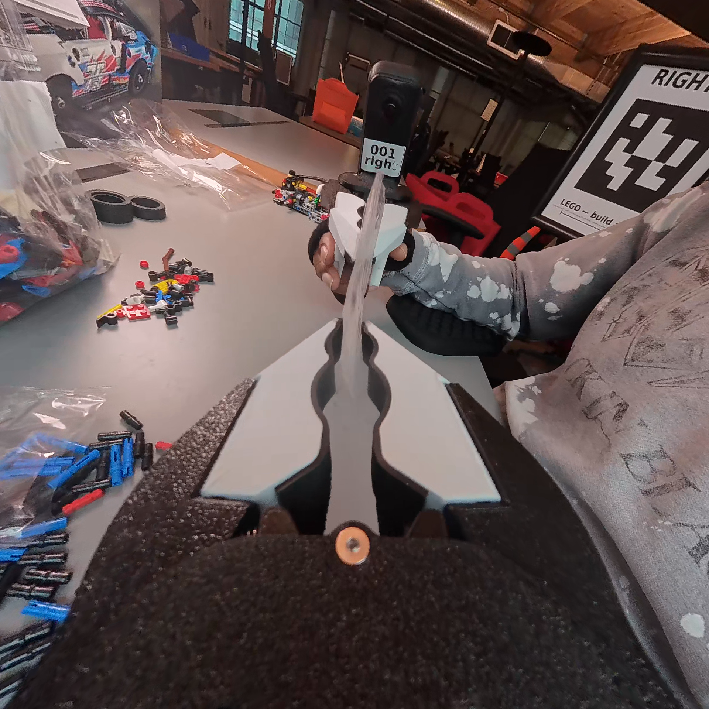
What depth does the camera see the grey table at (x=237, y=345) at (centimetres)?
27.8
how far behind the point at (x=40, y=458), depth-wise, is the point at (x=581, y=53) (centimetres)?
462.7
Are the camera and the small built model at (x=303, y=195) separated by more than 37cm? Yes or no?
yes
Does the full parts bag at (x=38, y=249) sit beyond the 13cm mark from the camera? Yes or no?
yes
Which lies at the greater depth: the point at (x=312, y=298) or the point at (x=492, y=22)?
point at (x=492, y=22)
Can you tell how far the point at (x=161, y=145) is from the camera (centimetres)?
52.3
